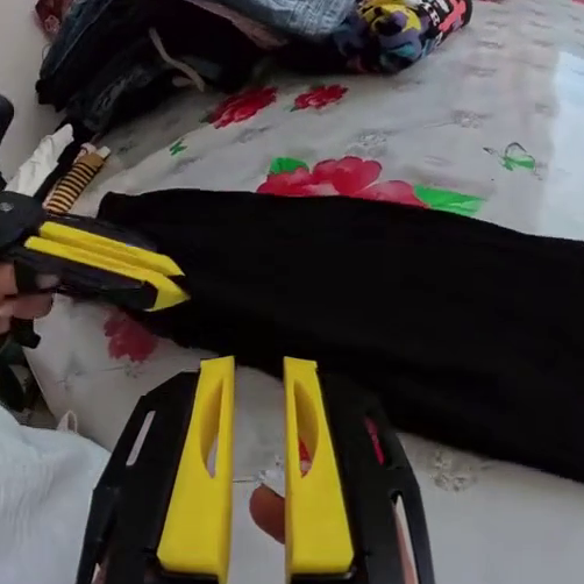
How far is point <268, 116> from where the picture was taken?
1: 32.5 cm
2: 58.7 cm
2

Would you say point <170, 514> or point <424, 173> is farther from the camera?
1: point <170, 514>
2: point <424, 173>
2

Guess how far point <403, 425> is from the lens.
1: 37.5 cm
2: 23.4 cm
2

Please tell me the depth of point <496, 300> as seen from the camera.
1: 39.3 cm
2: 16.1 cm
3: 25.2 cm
3

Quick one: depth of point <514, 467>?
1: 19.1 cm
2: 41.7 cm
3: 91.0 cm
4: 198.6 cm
1

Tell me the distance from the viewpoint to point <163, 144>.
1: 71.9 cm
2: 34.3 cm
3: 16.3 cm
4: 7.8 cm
1

